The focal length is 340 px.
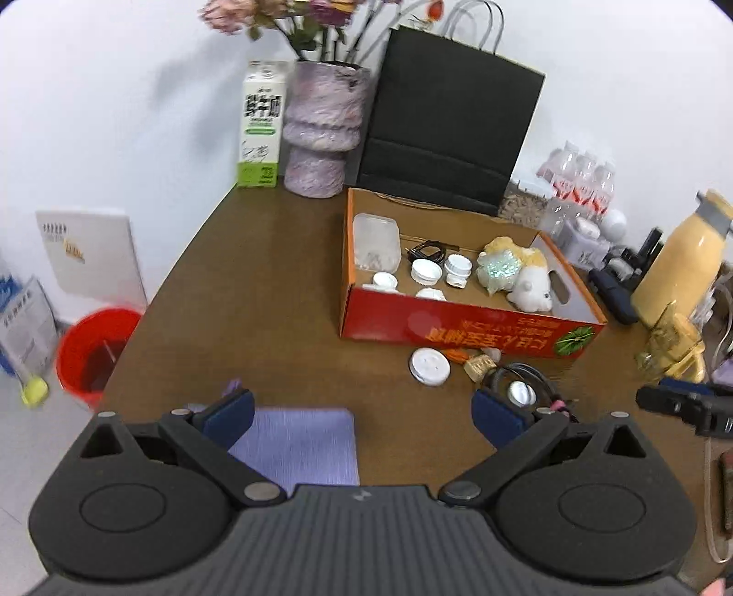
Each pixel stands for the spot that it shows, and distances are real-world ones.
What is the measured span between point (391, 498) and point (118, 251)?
101.9cm

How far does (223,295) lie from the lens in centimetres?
36.5

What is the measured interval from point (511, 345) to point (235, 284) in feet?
1.08

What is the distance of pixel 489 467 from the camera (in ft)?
0.22

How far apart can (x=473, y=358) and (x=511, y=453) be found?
29.3 cm

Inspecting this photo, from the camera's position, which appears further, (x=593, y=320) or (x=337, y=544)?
(x=593, y=320)

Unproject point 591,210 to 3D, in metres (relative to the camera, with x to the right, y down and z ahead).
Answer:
(0.507, -0.215, 0.617)

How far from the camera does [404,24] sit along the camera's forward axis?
445mm

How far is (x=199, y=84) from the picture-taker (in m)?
0.52

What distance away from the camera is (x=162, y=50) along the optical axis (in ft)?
1.49

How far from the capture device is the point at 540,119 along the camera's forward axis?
54.9 centimetres

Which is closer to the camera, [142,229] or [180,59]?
[180,59]

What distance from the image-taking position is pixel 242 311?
1.158ft

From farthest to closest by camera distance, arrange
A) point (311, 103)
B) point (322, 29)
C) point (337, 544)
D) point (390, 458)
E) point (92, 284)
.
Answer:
1. point (92, 284)
2. point (311, 103)
3. point (322, 29)
4. point (390, 458)
5. point (337, 544)

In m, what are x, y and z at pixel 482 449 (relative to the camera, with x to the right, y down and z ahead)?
(0.110, 0.131, 0.284)

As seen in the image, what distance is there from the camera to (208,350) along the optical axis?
307mm

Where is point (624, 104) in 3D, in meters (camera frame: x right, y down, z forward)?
(0.572, -0.443, 0.481)

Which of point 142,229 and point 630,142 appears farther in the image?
point 142,229

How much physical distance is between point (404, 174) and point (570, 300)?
13.17 inches

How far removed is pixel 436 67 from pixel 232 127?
16.18 inches

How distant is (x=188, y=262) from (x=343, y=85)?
13.47 inches

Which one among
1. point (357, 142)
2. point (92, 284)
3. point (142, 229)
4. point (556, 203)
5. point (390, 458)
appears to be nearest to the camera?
point (390, 458)

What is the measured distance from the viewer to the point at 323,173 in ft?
1.82
